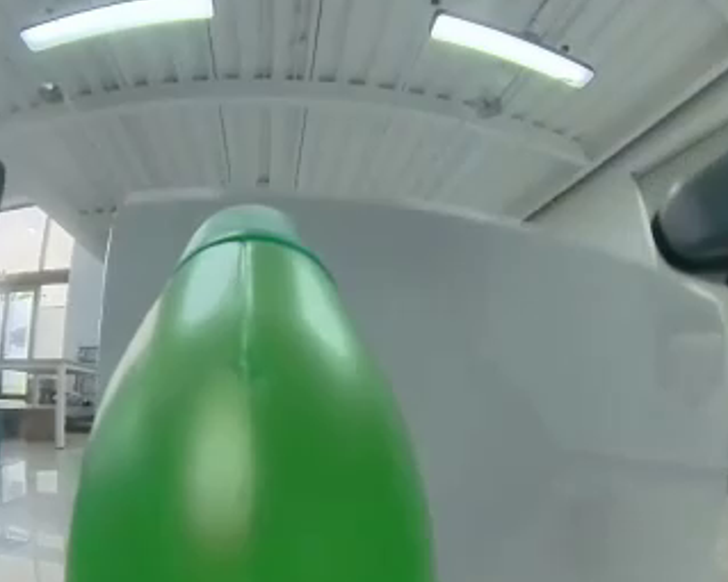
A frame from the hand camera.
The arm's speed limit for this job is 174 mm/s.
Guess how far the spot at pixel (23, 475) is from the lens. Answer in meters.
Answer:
1.03 m.
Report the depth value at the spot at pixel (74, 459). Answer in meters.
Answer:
1.59 m.
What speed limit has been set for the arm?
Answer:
The arm's speed limit is 174 mm/s.
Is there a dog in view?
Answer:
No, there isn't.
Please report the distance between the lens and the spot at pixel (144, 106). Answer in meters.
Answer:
2.39 m.
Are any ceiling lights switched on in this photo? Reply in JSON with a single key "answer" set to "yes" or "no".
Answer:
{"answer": "yes"}
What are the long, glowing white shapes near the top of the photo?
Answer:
They are ceiling lights.
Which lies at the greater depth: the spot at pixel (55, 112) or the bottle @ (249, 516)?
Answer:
The spot at pixel (55, 112).
